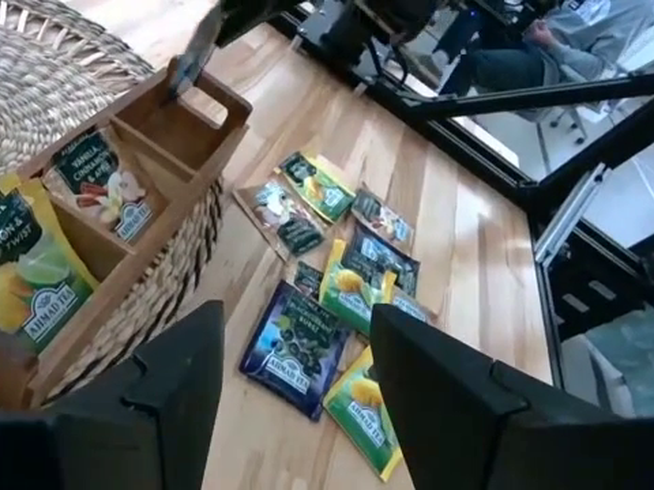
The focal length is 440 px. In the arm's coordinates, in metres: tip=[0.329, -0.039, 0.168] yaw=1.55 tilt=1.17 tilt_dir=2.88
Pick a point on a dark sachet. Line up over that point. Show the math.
Dark sachet: pixel (289, 361)
Going straight down, the gripper lands at: (126, 488)
Offset right in the image ≈ 0.087 m
Offset up in the image ≈ 0.086 m
Image right, in the arm's axes = (cos(yaw), sin(yaw)) = (cos(1.55), sin(1.55)) = (0.021, 1.000)
Image up, in the arm's axes = (-sin(yaw), cos(yaw)) = (-1.000, 0.021)
Move = offset right · image right + offset up · image up = 0.087 · (0.021, 1.000) + 0.086 · (-1.000, 0.021) = (-0.084, 0.089) m
Goal = tip + move = (0.329, -0.039) + (-0.084, 0.089) = (0.245, 0.050) m
Distance to move = √((-0.084)² + 0.089²) = 0.122 m
Lined up to begin with (within 0.02 m)? 0.122 ≥ 0.02, so no
